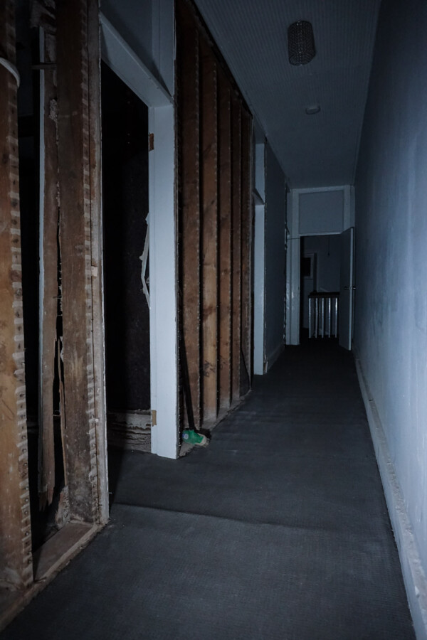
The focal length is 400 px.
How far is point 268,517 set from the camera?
157cm

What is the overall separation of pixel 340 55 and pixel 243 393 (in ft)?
9.22

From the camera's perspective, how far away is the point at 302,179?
6402 mm

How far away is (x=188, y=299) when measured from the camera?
2490mm

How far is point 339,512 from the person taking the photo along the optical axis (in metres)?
1.61

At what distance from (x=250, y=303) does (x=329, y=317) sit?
17.6ft

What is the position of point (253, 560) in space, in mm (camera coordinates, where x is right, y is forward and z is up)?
(133, 1309, -793)

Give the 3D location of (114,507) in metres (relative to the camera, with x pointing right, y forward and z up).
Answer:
(-0.41, 1.64, -0.77)

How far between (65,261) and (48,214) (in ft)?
0.58

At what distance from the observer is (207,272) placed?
109 inches

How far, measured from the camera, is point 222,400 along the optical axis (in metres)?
3.12

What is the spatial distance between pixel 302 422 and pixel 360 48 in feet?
9.05

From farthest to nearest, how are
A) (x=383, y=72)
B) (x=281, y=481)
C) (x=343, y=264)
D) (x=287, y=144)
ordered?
1. (x=343, y=264)
2. (x=287, y=144)
3. (x=383, y=72)
4. (x=281, y=481)

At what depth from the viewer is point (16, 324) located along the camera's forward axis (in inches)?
43.5

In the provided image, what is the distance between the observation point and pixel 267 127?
4.43 metres

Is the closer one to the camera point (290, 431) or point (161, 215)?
point (161, 215)

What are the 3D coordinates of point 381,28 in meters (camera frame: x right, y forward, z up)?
(1.03, 2.44, 1.79)

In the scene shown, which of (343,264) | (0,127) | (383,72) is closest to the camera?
(0,127)

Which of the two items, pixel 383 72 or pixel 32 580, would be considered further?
pixel 383 72

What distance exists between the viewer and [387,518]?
5.13 feet

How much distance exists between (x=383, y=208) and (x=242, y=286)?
4.88 ft

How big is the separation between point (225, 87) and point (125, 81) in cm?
144
